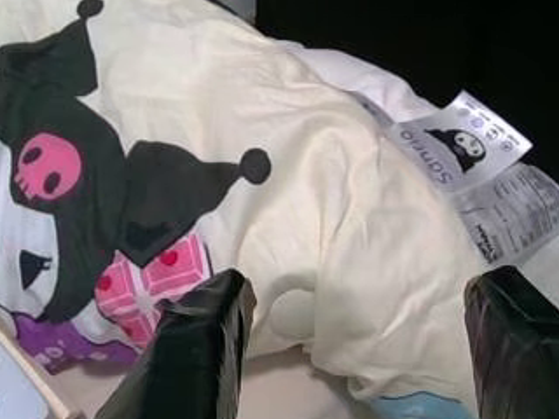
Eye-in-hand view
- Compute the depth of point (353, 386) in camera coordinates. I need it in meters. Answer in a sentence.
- Point (353, 386) has a depth from the camera of 0.404m.
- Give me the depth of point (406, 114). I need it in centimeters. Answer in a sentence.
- The range from the camera to point (406, 114) is 46.3cm.
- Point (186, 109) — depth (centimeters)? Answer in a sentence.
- Looking through the camera, point (186, 109) is about 40.6cm away.
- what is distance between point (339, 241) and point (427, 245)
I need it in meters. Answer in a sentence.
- Point (427, 245) lies at a distance from point (339, 241) of about 0.050m.
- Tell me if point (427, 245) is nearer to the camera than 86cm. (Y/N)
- Y
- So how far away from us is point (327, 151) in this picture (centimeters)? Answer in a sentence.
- The distance between the lens and point (327, 151) is 38.9cm.
